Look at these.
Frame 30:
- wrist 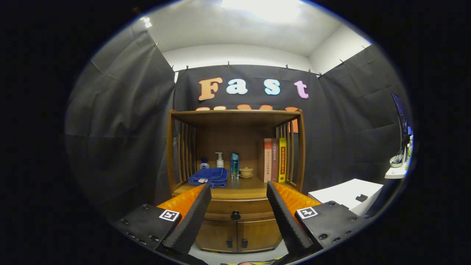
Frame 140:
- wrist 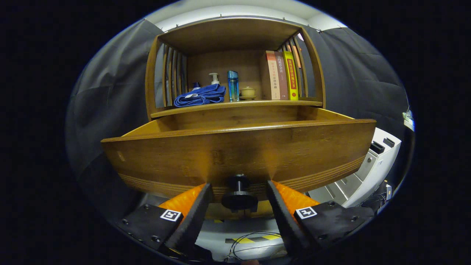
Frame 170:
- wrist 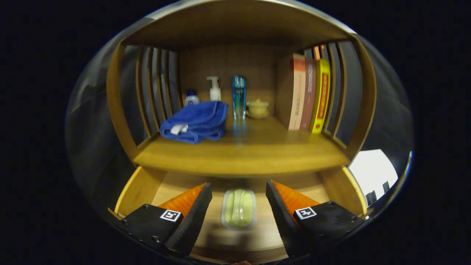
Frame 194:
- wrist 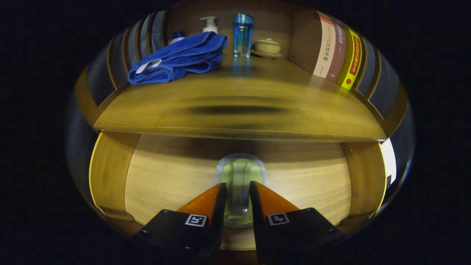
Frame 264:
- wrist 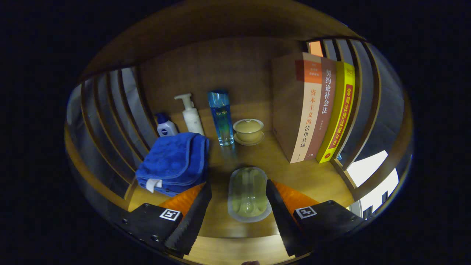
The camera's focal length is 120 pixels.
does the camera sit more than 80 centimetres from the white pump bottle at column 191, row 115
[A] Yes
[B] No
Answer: [B]
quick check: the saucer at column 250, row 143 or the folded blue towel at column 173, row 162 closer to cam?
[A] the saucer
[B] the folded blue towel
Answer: [B]
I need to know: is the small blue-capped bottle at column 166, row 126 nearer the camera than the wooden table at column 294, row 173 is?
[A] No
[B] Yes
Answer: [A]
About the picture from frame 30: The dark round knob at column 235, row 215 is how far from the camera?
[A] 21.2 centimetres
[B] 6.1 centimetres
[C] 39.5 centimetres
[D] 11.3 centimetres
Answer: [C]
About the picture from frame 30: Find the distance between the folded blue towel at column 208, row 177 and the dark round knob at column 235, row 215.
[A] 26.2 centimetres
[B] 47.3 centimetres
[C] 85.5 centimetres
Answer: [A]
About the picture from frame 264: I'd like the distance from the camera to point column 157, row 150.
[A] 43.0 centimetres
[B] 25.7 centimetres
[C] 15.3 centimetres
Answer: [B]
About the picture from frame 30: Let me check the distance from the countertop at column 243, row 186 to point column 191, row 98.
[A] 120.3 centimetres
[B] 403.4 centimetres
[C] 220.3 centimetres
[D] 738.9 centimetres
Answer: [A]
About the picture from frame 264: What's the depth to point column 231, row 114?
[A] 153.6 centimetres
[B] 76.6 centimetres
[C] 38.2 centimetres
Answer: [C]
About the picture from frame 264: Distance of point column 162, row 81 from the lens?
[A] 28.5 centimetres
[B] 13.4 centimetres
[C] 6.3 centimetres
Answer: [A]
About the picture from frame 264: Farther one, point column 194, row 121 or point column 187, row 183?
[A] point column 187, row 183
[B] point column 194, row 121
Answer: [B]
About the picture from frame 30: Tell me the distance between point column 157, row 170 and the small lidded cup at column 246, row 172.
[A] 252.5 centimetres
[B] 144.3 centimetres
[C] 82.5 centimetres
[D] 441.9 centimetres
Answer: [C]
